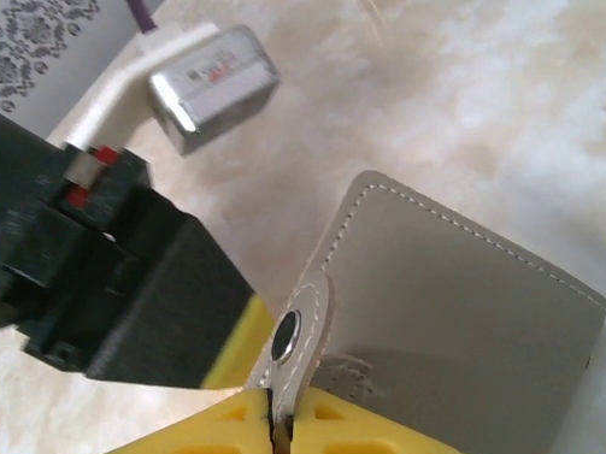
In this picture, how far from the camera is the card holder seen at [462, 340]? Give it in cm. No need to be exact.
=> The distance from the camera to the card holder seen at [462, 340] is 11cm.
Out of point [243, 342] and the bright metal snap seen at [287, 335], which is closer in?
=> In this photo, of point [243, 342] and the bright metal snap seen at [287, 335], the one closer to the camera is the bright metal snap seen at [287, 335].
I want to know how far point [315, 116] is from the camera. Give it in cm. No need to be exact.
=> Point [315, 116] lies at roughly 26cm from the camera.
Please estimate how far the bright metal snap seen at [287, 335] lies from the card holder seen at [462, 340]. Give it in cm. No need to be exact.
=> The 3D distance between the bright metal snap seen at [287, 335] and the card holder seen at [462, 340] comes to 5cm.
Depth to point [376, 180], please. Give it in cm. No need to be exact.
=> From where the picture was taken, point [376, 180] is about 11cm away.
